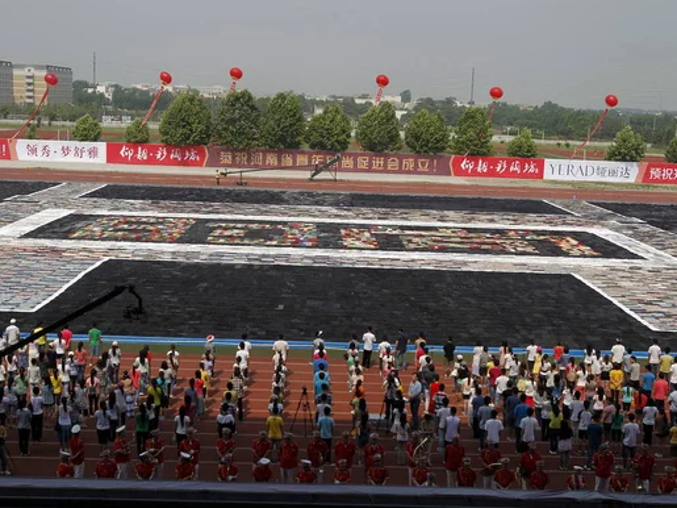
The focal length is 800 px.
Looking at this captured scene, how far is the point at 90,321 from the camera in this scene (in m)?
25.5

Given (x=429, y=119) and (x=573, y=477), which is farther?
(x=429, y=119)

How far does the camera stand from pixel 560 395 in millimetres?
17969

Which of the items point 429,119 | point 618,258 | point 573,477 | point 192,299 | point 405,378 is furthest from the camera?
point 429,119

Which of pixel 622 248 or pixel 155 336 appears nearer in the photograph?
pixel 155 336

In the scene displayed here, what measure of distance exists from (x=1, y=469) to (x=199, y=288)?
15857 mm

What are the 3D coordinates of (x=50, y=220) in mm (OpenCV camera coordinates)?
(-15282, -1780, 42600)

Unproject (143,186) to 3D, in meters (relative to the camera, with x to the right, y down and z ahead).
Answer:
(-14.28, -4.97, 58.89)

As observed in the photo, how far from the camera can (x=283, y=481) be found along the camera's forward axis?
13671 mm

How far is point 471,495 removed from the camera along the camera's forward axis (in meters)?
8.52

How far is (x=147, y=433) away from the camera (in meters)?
15.0

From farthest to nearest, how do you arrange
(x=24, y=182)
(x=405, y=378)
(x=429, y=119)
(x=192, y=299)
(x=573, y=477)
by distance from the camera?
1. (x=429, y=119)
2. (x=24, y=182)
3. (x=192, y=299)
4. (x=405, y=378)
5. (x=573, y=477)

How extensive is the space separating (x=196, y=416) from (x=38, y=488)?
9236 mm

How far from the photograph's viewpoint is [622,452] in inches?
621

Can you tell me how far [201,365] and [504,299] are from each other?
48.5 ft

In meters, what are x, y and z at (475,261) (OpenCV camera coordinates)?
(6.28, 0.33, 36.79)

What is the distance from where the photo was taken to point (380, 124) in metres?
73.3

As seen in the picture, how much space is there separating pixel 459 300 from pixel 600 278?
25.7 feet

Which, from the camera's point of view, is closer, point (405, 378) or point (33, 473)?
point (33, 473)

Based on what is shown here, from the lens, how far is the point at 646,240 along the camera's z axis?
141 ft

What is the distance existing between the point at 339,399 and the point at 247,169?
51478mm

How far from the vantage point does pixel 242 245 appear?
3865 cm

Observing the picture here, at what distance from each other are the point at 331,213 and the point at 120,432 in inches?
1397
